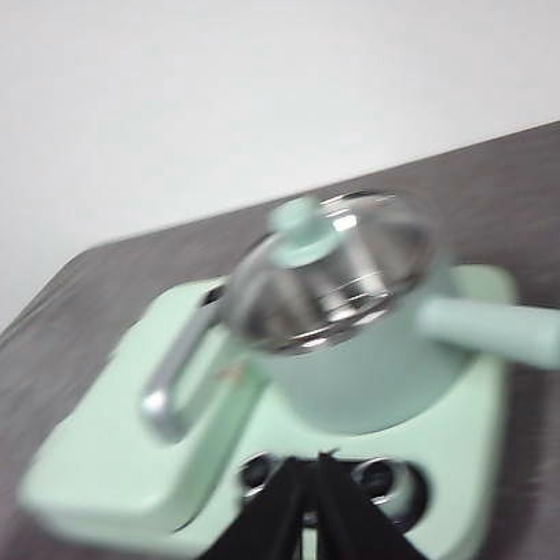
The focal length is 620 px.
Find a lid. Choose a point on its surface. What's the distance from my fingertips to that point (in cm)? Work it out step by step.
Where the fingertips would meet: at (311, 477), depth ≈ 12.3 cm
Lid: at (337, 260), depth ≈ 40.7 cm
Forward = object depth - fingertip depth = 40.7 - 12.3 = 28.4 cm
Right of the fingertips ≈ 1.9 cm
Down from the fingertips ≈ -7.4 cm
Total distance = sqrt(forward^2 + right^2 + down^2) = sqrt(28.4^2 + 1.9^2 + (-7.4)^2) = 29.4 cm
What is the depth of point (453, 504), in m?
0.341
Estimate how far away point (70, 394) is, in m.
0.740
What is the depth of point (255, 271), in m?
0.445
